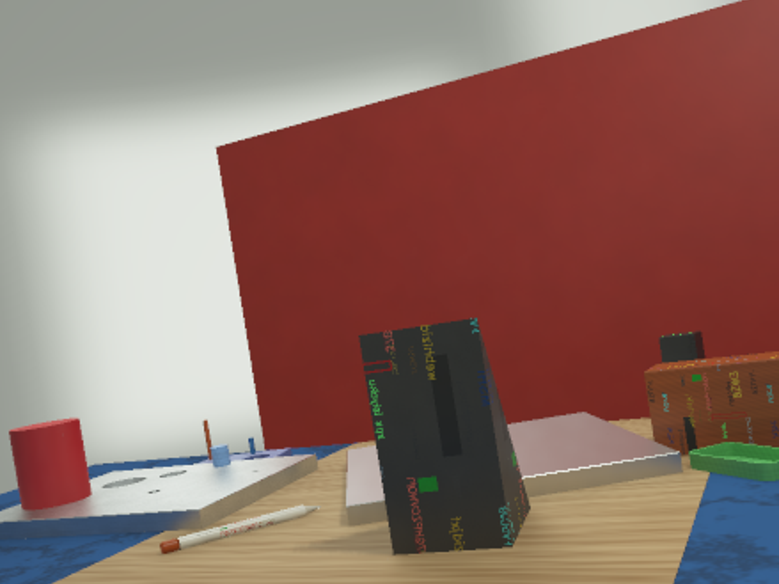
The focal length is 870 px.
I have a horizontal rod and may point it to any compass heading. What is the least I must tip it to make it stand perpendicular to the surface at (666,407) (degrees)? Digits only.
0
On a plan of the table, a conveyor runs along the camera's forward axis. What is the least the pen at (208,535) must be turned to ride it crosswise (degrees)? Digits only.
28
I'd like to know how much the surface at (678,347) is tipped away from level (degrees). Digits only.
90
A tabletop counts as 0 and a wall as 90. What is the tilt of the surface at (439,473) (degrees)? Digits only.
90
